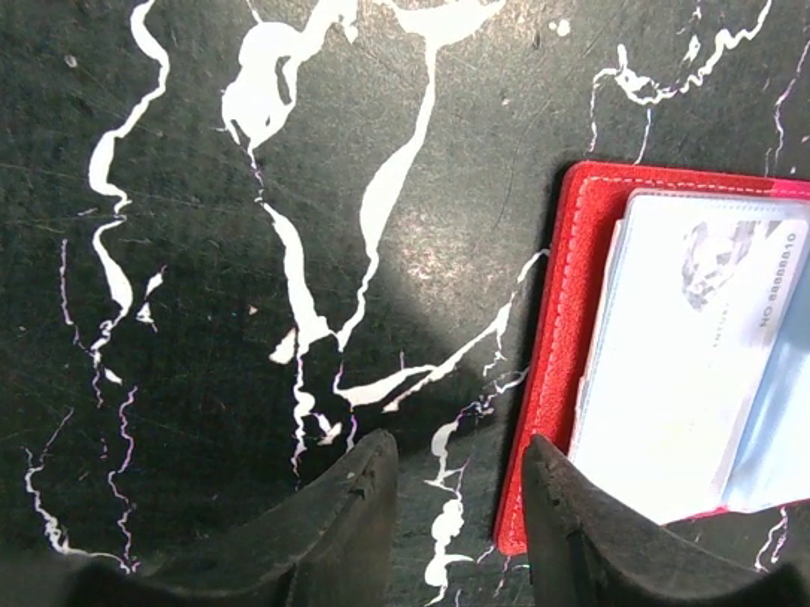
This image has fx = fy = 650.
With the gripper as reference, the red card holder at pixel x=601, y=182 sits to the right.
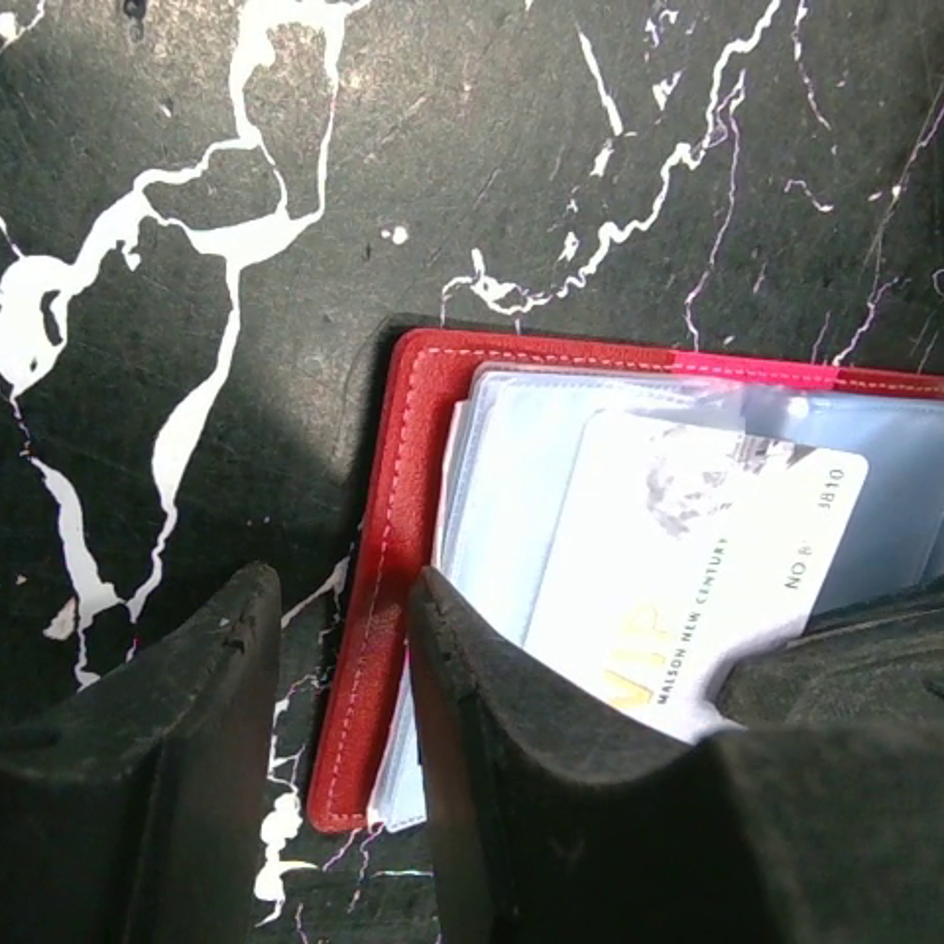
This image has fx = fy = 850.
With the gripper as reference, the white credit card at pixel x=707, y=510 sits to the right.
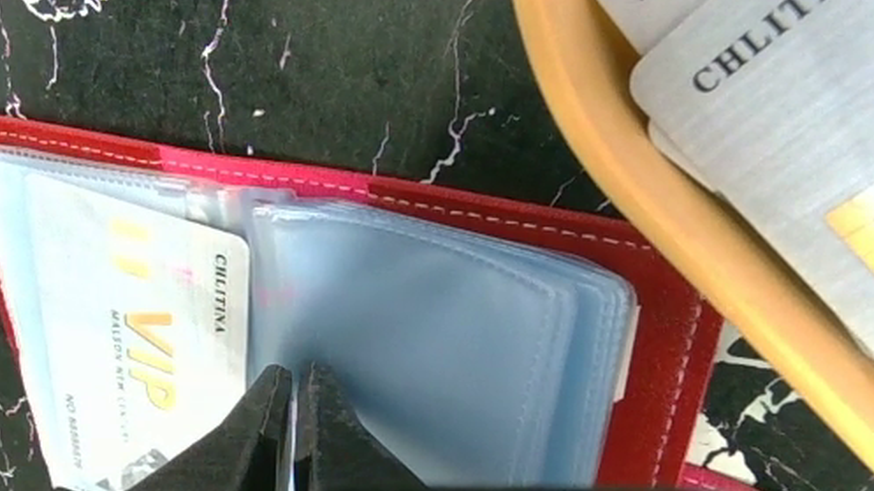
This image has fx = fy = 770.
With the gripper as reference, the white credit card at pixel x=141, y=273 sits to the left.
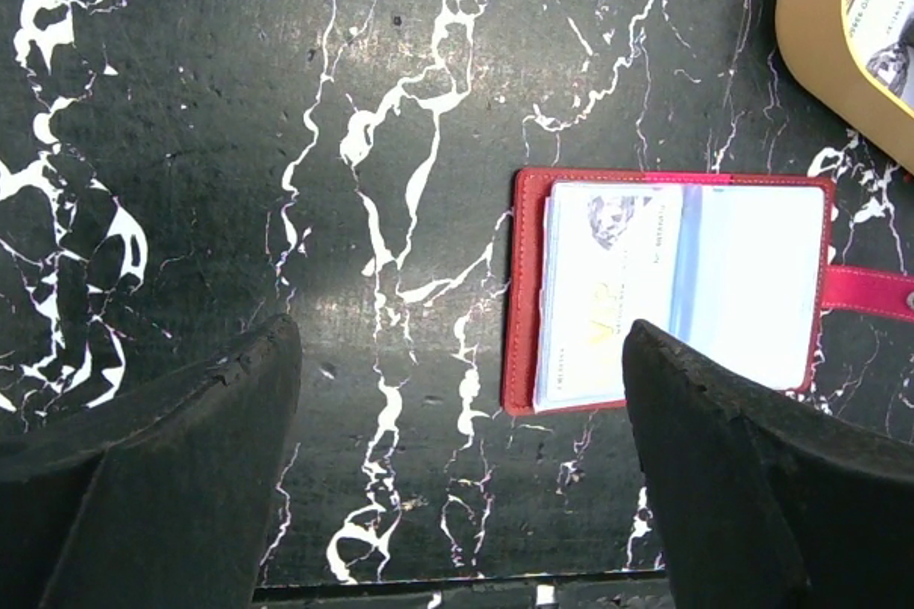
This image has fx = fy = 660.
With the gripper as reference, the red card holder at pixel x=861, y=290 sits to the right.
